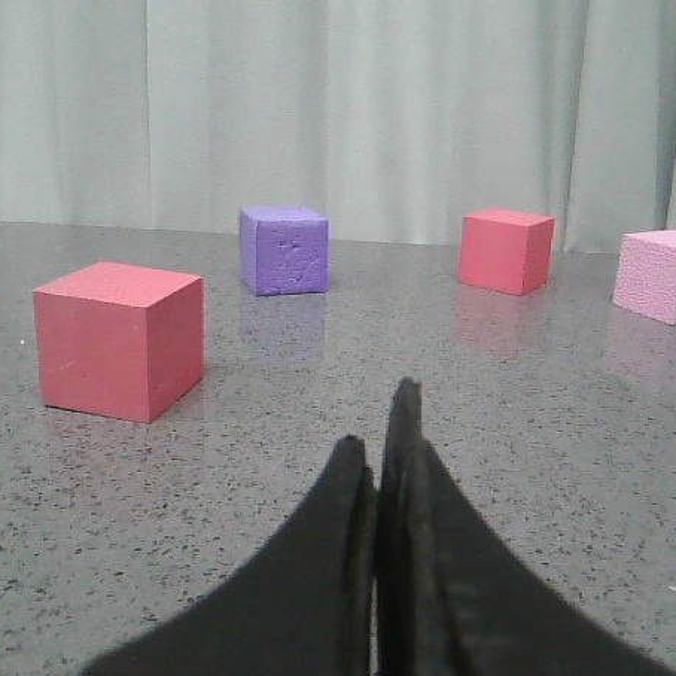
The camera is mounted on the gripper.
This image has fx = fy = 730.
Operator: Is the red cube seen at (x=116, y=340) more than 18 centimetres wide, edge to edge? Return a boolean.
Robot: false
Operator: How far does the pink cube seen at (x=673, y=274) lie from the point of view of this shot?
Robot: Looks like 56.0 centimetres.
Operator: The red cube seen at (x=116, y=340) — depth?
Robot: I'd say 35.2 centimetres.
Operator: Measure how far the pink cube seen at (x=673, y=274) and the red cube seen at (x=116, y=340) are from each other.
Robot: 40.7 centimetres
